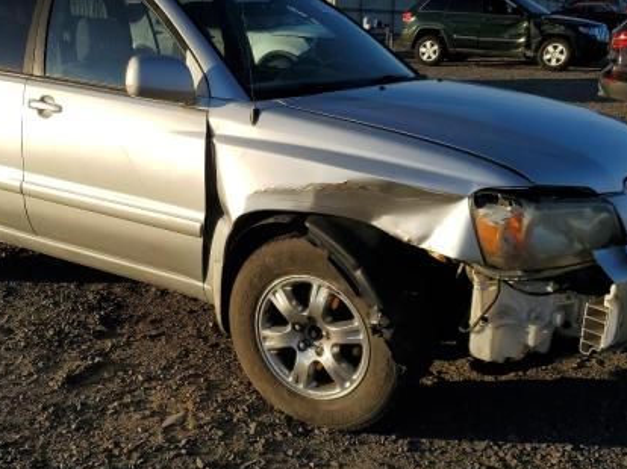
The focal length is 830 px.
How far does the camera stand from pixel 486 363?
318 centimetres

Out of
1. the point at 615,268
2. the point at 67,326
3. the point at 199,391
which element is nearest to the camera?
the point at 615,268

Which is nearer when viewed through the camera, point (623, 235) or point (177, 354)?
point (623, 235)

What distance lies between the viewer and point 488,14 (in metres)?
19.7

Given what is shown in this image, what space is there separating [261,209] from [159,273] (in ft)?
2.59

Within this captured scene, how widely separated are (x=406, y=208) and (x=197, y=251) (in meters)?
1.03

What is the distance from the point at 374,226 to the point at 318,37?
1.62m

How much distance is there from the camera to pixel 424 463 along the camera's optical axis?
10.4 ft

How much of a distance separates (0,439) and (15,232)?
1466 mm

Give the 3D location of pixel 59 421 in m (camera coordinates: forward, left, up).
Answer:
(3.38, 1.05, -0.78)

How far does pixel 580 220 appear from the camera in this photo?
9.80 ft

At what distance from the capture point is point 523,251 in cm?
290

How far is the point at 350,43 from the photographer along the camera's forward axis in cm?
448

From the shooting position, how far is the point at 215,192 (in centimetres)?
348

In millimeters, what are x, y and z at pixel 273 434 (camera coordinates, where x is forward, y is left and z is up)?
(3335, 163, -805)

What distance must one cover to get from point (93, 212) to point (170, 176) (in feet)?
1.82

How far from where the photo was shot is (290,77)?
3.84m

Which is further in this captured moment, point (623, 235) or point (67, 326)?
point (67, 326)

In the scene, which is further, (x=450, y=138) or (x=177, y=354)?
(x=177, y=354)

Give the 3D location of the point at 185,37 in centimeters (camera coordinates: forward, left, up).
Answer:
(362, 57, 88)

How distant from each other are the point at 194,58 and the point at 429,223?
1326 mm

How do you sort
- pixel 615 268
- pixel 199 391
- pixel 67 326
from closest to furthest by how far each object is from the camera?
pixel 615 268
pixel 199 391
pixel 67 326

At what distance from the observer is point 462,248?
2903mm
